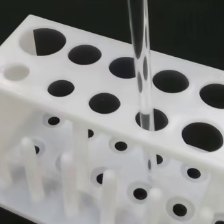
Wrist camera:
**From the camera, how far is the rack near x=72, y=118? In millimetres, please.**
233mm

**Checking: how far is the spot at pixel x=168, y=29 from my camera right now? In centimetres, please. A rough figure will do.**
42cm

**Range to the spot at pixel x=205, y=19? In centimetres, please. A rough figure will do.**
43cm

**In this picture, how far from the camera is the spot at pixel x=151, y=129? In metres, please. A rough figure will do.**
0.22m

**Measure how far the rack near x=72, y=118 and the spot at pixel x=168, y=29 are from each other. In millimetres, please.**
219mm

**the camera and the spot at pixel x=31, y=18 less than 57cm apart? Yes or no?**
Yes

